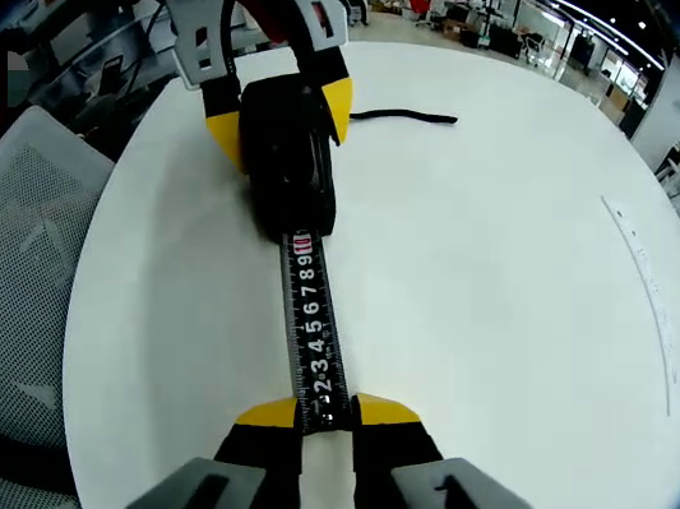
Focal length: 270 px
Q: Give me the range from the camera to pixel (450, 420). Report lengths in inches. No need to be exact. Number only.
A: 4
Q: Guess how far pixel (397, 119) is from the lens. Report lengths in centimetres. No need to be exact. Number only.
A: 24
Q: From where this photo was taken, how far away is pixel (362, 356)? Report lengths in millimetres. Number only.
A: 132
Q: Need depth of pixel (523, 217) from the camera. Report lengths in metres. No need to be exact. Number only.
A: 0.18
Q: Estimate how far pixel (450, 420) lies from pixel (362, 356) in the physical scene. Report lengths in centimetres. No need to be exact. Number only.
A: 6
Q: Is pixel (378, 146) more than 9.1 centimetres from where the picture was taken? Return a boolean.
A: True
